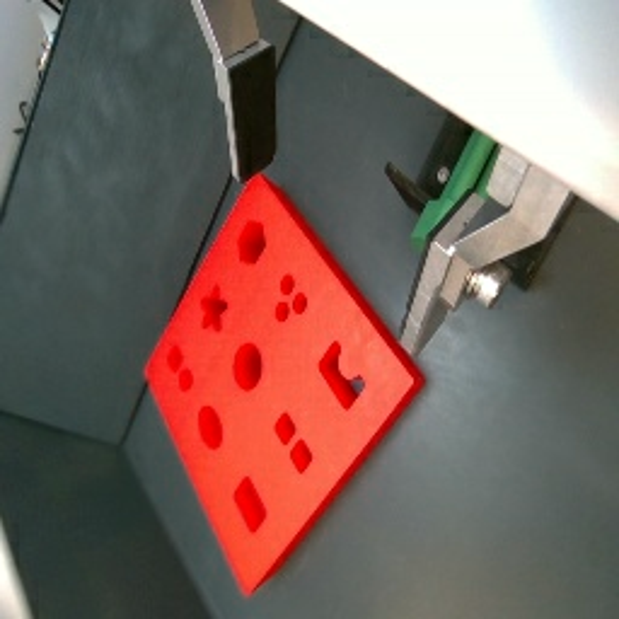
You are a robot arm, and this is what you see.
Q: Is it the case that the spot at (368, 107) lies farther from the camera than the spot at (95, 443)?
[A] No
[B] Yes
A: A
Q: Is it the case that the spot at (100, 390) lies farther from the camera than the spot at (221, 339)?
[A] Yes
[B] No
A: A
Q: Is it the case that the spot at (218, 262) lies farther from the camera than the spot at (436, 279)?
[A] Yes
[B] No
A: A
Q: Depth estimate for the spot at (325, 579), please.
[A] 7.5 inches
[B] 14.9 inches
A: B
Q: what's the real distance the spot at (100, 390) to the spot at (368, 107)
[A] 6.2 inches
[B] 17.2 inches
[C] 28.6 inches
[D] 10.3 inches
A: B
